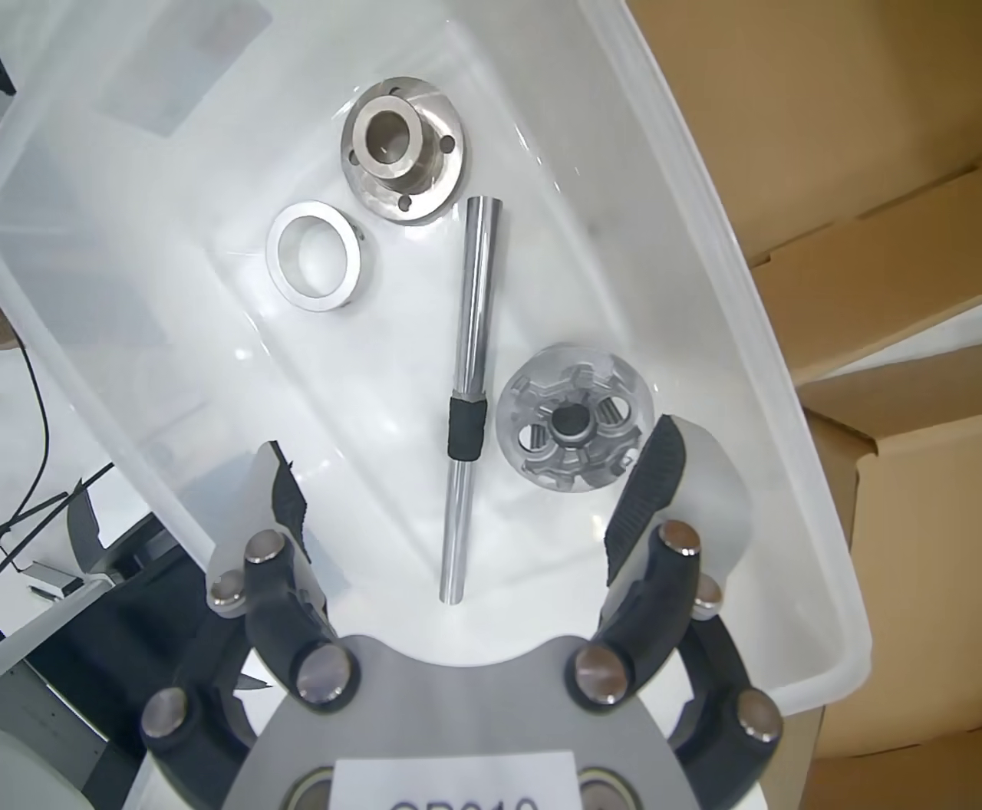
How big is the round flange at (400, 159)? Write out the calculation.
Physical span: about 6.0 cm
Opposite edges: (392, 220), (413, 77)
Span in the image = sqrt((413 - 392)^2 + (220 - 77)^2) = 145 px
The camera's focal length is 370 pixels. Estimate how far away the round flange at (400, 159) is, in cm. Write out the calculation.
Distance = focal length * physical span / span in the image = 370 * 6.0 / 145 = 15.3 cm
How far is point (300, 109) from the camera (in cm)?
16.8
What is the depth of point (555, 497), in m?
0.215
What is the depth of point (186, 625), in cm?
53.3
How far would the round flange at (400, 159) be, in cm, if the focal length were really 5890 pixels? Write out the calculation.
Distance = focal length * physical span / span in the image = 5890 * 6.0 / 145 = 243.7 cm
